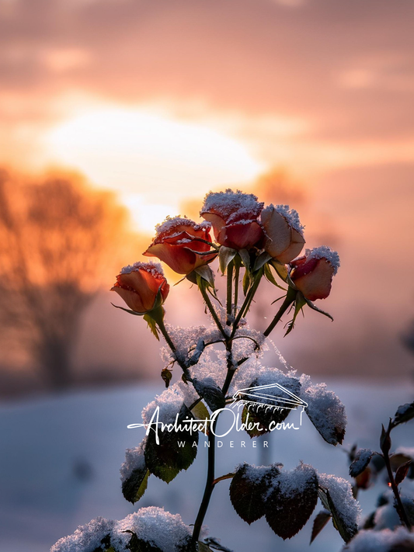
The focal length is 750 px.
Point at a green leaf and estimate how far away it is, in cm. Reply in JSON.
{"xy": [172, 449], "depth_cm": 47.4}
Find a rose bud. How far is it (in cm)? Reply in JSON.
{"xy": [182, 244], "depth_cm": 47.9}
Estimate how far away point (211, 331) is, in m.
0.487
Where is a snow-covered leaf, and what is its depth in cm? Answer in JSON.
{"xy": [291, 500], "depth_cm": 44.3}
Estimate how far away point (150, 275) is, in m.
0.492
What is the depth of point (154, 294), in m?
0.490
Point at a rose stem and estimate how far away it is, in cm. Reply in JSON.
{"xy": [213, 441], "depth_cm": 48.2}
